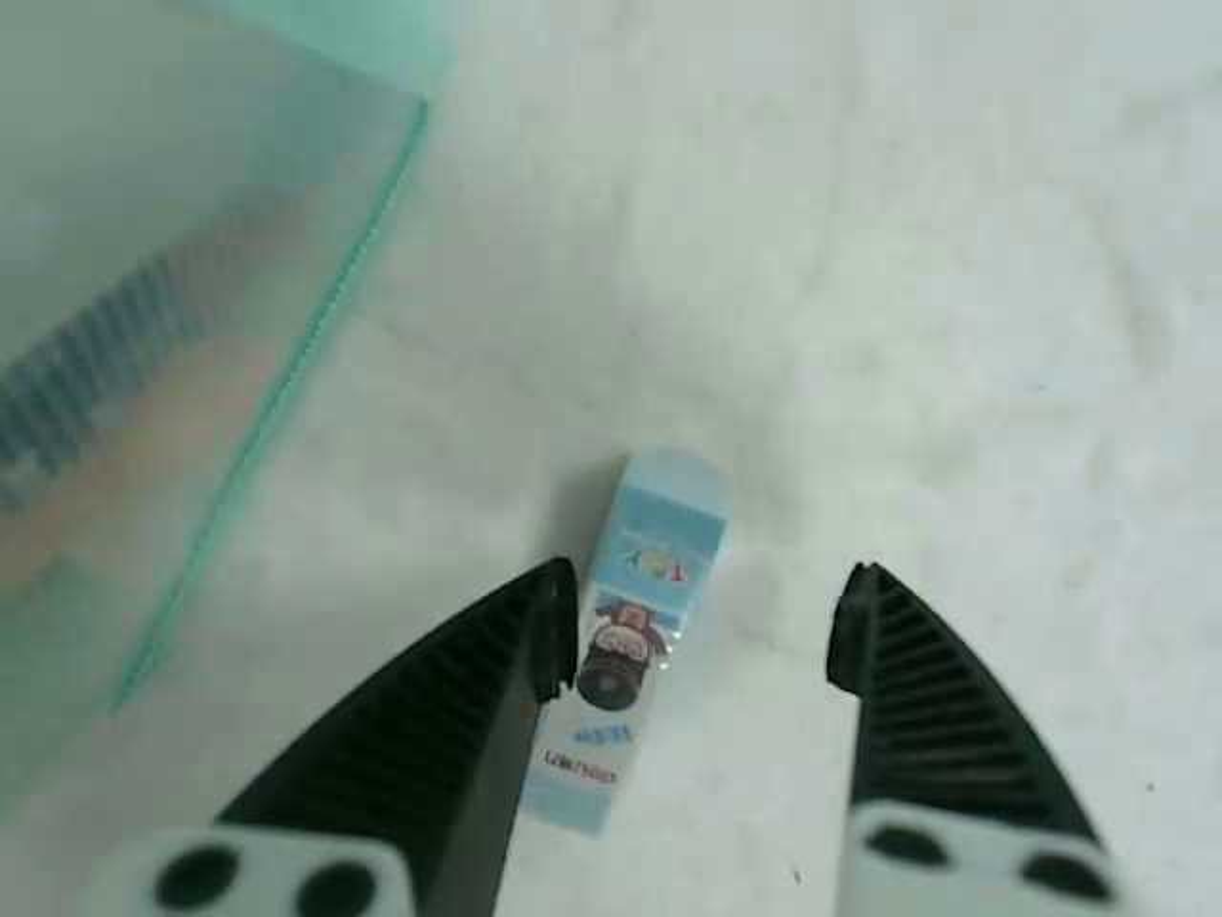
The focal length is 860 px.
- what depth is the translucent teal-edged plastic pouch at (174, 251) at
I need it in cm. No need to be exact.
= 14
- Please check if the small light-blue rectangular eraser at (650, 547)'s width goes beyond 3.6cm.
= Nope.
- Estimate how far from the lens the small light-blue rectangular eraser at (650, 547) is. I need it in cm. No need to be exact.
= 13
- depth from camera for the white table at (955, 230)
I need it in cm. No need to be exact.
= 13
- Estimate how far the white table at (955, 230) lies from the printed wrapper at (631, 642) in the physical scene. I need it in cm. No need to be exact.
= 8
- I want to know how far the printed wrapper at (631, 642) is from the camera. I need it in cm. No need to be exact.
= 13
